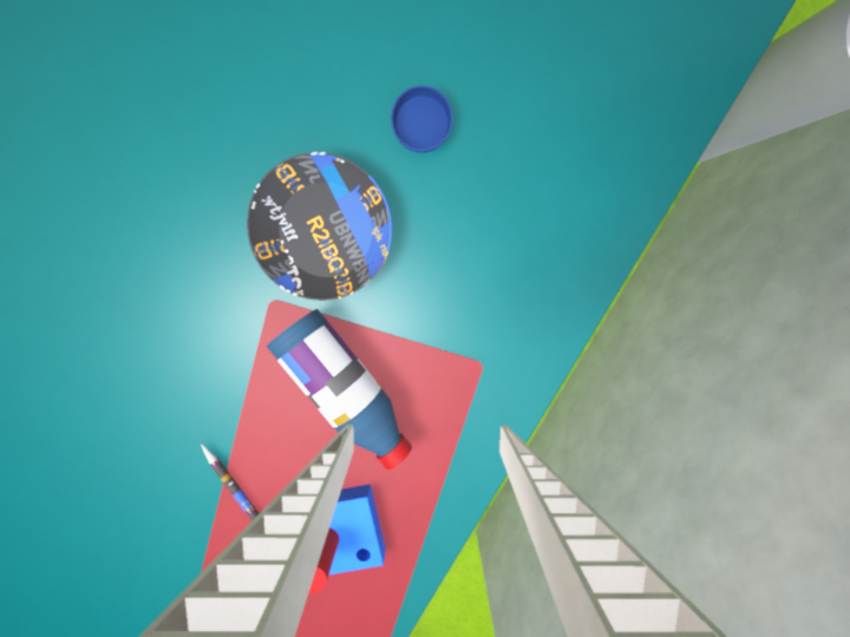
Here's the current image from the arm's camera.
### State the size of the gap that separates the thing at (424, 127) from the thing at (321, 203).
~0.04 m.

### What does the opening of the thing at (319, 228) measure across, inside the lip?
~0.12 m.

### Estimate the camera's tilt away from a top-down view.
~9°.

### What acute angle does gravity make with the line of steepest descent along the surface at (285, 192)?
~45°.

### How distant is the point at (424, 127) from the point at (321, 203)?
~0.11 m.

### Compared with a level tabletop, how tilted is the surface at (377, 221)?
~47°.

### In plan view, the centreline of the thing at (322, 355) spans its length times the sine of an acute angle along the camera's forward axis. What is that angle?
~53°.

